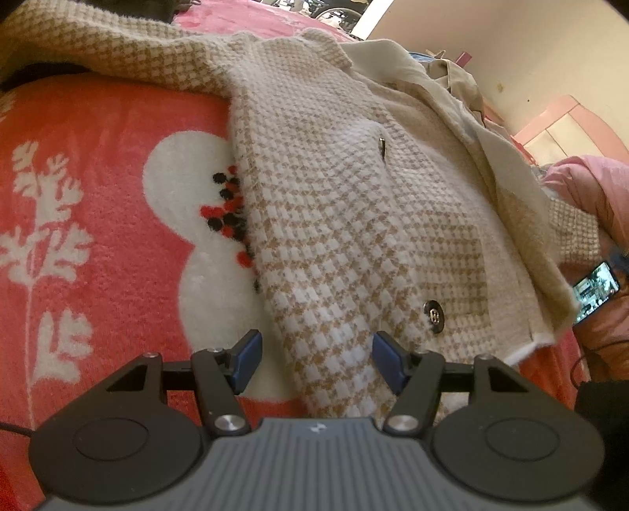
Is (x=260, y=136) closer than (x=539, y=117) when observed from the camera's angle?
Yes

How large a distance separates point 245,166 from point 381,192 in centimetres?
11.3

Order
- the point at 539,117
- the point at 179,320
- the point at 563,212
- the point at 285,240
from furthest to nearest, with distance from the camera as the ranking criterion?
the point at 539,117 > the point at 563,212 > the point at 285,240 > the point at 179,320

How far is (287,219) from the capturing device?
190mm

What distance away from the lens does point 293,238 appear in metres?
0.186

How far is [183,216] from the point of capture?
0.570ft

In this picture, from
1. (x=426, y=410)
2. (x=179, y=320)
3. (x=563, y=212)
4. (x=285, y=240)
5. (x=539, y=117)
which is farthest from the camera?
(x=539, y=117)

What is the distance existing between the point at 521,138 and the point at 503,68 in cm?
62.2

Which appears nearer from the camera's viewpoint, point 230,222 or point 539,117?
point 230,222

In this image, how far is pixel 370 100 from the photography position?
374mm

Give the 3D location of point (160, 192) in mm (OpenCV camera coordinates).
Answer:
(-106, -51, 173)

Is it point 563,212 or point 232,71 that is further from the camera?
point 563,212

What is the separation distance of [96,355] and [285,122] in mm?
238

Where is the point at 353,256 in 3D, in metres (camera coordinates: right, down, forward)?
(0.025, -0.008, 0.199)

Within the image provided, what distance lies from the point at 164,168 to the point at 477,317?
296 mm

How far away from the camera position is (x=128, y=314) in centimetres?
12.9

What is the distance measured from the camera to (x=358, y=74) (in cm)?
42.8

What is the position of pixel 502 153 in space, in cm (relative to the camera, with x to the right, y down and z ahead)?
(30.2, -18.7, 37.8)

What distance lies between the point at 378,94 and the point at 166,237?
1.354 ft

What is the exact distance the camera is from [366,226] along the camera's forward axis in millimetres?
212

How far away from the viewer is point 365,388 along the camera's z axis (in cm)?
15.8

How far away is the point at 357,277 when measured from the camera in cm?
19.3

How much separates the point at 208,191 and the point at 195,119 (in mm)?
92
